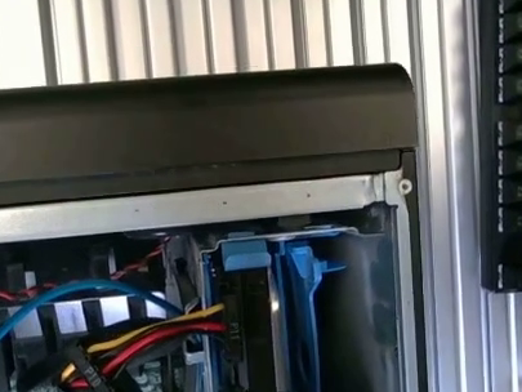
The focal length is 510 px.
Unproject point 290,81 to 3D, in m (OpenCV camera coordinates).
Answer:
(0.010, -0.038, 0.172)

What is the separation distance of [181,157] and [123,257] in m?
0.08

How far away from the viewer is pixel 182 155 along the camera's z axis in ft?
0.52

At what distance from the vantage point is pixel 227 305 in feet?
0.57

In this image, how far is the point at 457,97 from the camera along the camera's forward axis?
0.37 meters

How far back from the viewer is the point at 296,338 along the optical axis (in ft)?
0.73

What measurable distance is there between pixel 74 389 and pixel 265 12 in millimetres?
270

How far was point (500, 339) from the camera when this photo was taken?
0.38 metres

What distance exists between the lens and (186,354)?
22.7cm

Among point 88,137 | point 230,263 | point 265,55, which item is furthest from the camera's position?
point 265,55

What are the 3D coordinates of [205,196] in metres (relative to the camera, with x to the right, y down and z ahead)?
(-0.018, 0.000, 0.162)

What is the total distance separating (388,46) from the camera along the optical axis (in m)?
0.36

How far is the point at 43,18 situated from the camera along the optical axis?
31.2cm

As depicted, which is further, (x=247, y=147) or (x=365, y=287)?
(x=365, y=287)

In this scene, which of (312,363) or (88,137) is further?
(312,363)

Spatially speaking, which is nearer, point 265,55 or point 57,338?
point 57,338

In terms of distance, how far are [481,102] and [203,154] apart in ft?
0.88

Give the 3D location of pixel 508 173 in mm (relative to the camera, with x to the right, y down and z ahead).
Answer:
(159, -14, 342)

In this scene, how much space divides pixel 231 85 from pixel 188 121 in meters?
0.02

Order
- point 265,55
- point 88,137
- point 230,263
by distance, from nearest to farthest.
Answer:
1. point 88,137
2. point 230,263
3. point 265,55

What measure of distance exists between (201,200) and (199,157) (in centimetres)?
1.4

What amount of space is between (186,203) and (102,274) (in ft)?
0.24

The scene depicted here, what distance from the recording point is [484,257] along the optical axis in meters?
0.36
